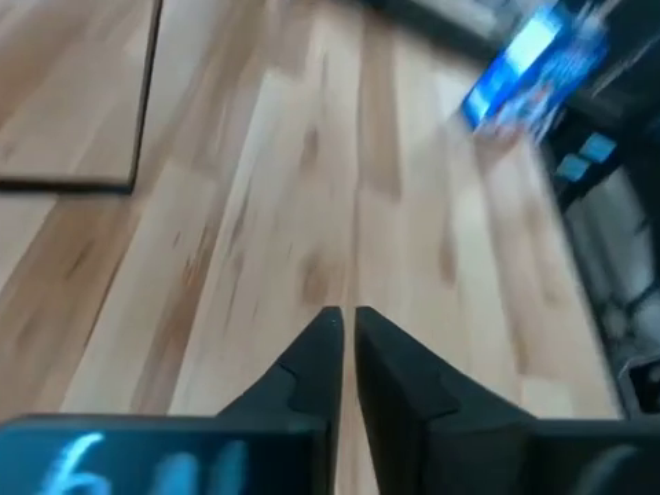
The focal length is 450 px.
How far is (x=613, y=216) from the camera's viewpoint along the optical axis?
2518 millimetres

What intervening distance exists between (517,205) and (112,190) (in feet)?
1.167

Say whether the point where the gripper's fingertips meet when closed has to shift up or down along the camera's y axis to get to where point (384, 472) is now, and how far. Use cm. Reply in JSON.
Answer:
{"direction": "down", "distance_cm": 2.0}

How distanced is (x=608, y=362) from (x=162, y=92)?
0.398 metres

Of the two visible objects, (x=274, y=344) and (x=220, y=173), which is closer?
(x=274, y=344)

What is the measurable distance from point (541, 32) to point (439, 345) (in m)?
0.305

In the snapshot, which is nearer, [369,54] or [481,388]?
[481,388]

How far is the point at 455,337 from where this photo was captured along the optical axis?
305 millimetres

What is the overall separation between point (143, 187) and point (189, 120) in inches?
2.86

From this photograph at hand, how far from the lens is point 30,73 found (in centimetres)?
27.2

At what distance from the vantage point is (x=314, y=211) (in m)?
0.313

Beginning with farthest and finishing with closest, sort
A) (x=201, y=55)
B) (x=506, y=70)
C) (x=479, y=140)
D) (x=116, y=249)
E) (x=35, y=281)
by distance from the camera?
(x=479, y=140), (x=506, y=70), (x=201, y=55), (x=116, y=249), (x=35, y=281)

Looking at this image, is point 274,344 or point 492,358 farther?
point 492,358

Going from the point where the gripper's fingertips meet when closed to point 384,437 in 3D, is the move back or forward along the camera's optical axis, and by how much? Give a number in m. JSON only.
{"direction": "back", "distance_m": 0.030}

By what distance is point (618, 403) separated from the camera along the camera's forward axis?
1.110 ft

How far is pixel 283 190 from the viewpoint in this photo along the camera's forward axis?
0.312 metres

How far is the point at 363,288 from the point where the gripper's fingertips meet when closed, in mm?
185

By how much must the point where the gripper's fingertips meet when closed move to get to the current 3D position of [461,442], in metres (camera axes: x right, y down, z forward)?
(0.009, 0.002, -0.059)

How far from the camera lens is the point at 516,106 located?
1.489ft

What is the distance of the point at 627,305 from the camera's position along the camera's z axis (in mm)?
2083

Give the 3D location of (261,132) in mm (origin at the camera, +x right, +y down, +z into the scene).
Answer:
(-52, -87, 335)

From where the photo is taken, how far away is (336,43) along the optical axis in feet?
1.508

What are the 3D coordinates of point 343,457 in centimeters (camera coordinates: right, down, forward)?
(0.6, 10.7, 22.6)

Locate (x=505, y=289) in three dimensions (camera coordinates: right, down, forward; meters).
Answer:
(0.138, 0.033, 0.357)

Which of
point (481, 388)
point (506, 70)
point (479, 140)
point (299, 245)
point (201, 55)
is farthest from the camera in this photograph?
point (479, 140)

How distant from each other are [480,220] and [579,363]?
0.448 feet

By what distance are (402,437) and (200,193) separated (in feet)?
0.781
